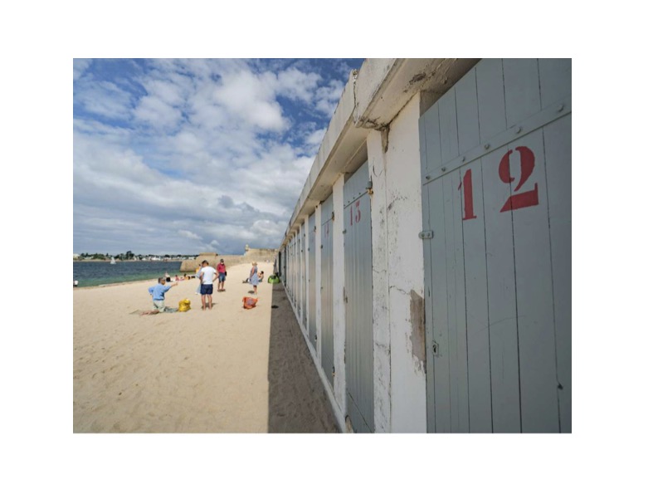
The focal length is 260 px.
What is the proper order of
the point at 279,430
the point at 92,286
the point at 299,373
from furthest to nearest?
the point at 92,286 → the point at 299,373 → the point at 279,430

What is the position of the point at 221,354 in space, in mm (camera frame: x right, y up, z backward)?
(-2444, -2458, -5978)

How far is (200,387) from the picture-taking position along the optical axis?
4.55m

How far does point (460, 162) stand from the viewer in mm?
1449

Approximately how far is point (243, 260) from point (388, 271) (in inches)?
2017

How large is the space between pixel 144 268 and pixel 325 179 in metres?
77.7

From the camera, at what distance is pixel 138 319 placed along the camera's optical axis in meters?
9.30

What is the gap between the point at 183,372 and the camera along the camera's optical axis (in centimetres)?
514

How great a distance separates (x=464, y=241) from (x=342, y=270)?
227 centimetres

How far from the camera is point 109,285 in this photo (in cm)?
2433

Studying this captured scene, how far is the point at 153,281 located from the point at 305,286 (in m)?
25.8

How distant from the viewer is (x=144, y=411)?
12.8ft

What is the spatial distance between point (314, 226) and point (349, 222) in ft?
9.14

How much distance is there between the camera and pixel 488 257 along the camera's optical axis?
1.27 m

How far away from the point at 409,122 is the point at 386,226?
80 centimetres

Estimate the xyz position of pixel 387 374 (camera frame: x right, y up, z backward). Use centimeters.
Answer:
(48, -105, -219)

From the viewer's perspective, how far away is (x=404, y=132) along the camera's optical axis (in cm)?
201

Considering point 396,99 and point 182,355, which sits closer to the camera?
point 396,99

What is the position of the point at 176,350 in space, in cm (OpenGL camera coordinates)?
(-364, -247, -622)

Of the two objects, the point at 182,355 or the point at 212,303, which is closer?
the point at 182,355

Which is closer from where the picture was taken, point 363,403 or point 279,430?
point 363,403

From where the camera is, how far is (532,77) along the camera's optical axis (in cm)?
111

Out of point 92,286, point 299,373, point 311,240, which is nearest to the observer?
point 299,373
